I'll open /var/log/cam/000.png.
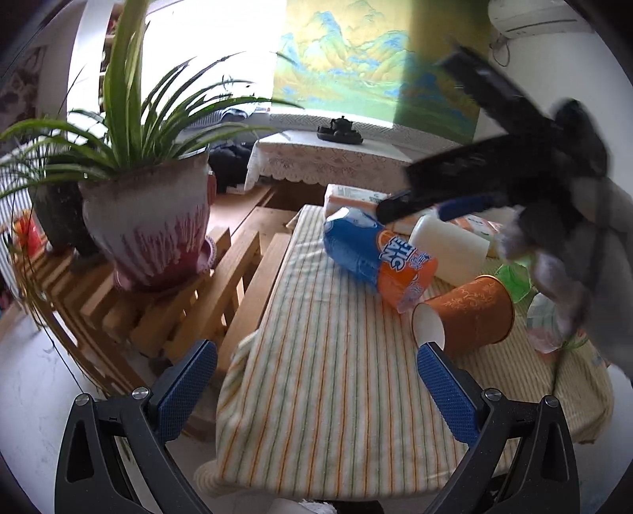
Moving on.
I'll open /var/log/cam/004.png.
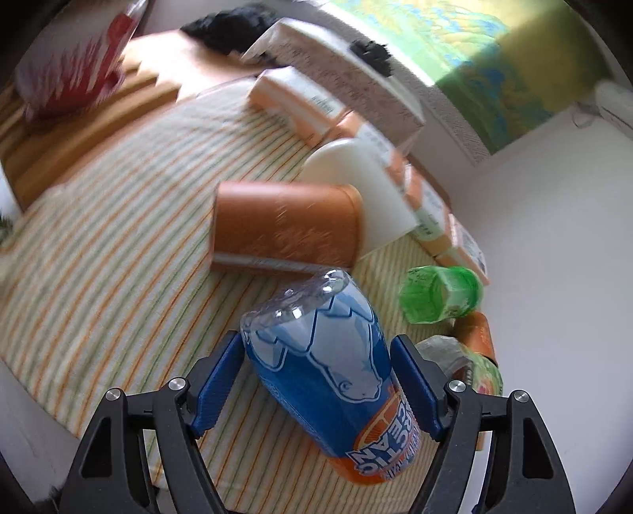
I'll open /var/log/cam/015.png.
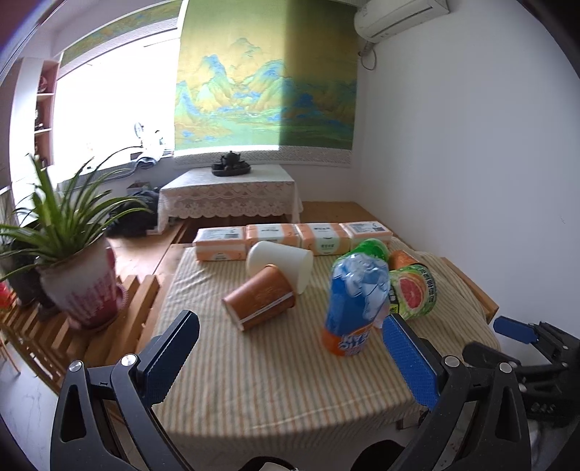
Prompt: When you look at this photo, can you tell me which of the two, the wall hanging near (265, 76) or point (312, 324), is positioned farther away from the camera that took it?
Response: wall hanging near (265, 76)

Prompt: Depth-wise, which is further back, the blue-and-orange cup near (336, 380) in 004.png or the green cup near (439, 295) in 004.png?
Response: green cup

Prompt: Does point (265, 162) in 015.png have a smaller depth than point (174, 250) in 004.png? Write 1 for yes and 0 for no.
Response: 0

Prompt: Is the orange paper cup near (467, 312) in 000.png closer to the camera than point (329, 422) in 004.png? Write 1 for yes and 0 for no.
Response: 0

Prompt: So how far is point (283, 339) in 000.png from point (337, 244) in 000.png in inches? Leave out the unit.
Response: 4.7

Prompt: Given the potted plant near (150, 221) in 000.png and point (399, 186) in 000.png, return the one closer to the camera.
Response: potted plant near (150, 221) in 000.png

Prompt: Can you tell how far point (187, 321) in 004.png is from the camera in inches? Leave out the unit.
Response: 5.2

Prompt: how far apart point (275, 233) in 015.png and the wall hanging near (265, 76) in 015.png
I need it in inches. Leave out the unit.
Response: 61.4

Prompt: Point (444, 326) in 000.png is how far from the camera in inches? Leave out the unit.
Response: 6.6

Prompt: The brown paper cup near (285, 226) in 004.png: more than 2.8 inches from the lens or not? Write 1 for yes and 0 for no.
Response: 1

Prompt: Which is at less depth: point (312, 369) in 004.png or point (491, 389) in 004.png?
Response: point (312, 369) in 004.png

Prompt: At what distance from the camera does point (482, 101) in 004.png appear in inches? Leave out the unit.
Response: 38.6

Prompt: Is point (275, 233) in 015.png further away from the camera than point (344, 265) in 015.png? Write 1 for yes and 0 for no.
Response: 1

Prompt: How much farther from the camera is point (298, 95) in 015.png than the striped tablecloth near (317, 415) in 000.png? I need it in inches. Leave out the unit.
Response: 51.6

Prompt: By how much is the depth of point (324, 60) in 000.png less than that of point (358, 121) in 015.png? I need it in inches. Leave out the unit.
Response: 18.0

